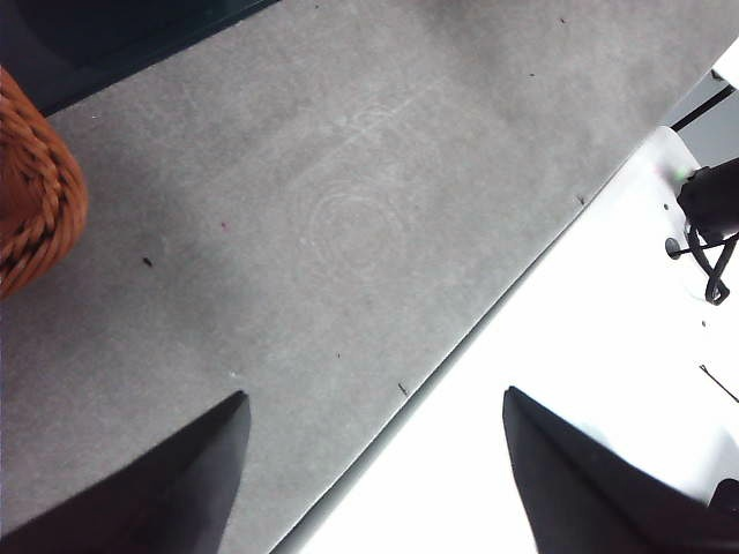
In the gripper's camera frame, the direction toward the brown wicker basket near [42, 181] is up.
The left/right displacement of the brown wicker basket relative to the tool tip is 12.7 cm left.
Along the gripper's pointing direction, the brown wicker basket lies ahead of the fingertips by 9.2 cm.
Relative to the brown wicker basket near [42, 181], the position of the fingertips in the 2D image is lower.
